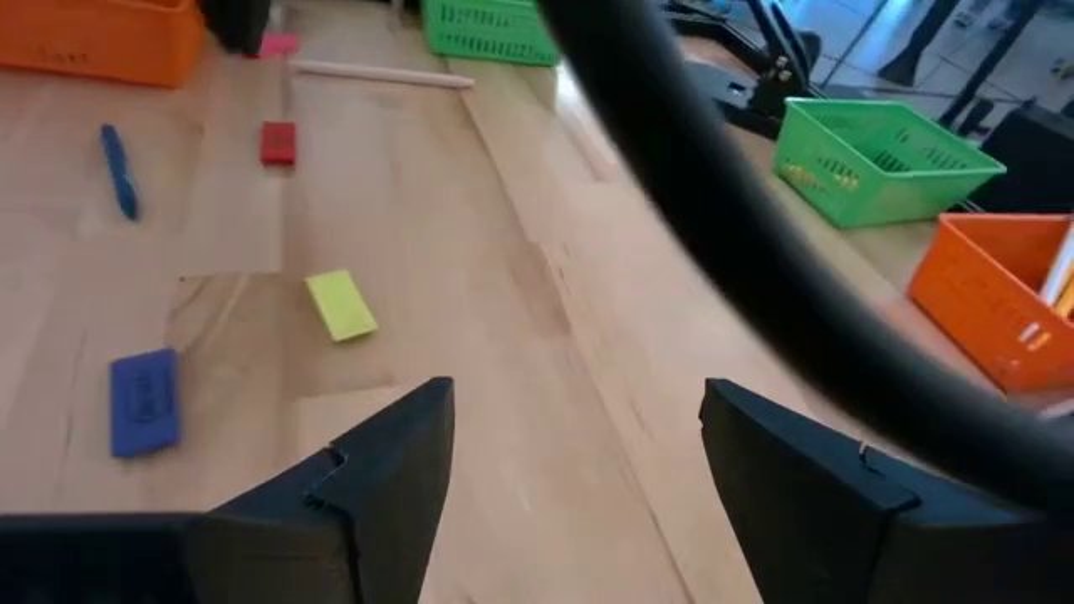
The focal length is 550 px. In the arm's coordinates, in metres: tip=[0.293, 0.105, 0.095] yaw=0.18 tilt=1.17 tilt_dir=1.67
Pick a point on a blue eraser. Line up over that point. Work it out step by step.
Blue eraser: at (143, 371)
Where the gripper would land: (504, 593)
Error right in the image ≈ -0.148 m
Error up in the image ≈ 0.070 m
Image right, in the arm's axes = (cos(yaw), sin(yaw)) = (cos(0.18), sin(0.18)) = (0.984, 0.179)
Image up, in the arm's axes = (-sin(yaw), cos(yaw)) = (-0.179, 0.984)
Move = error right · image right + error up · image up = -0.148 · (0.984, 0.179) + 0.070 · (-0.179, 0.984) = (-0.158, 0.042) m
Target = tip + move = (0.293, 0.105) + (-0.158, 0.042) = (0.135, 0.147) m
Length of the move = √((-0.158)² + 0.042²) = 0.163 m
Already lined up (within 0.02 m)? 0.163 ≥ 0.02, so no
